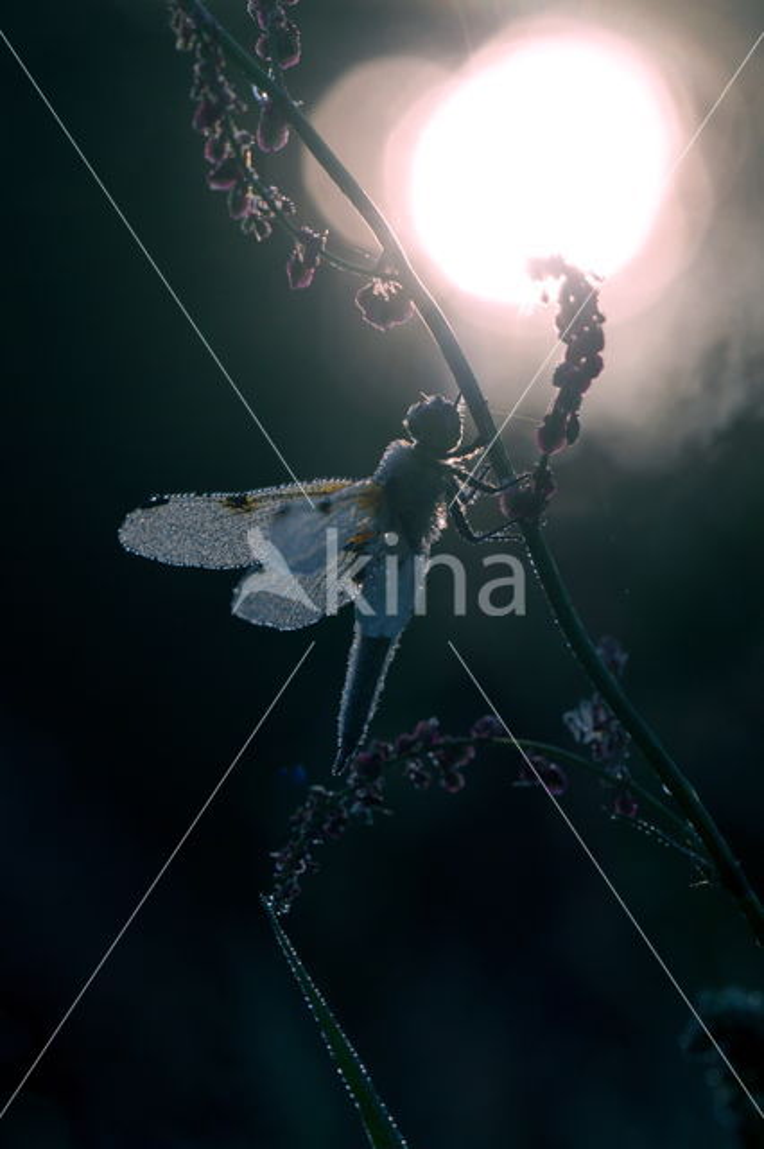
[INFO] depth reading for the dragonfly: 0.15 metres
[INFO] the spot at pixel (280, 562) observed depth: 0.15 metres
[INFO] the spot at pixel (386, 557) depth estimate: 0.14 metres
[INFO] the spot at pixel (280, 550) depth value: 0.15 metres
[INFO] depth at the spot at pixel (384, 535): 0.14 metres
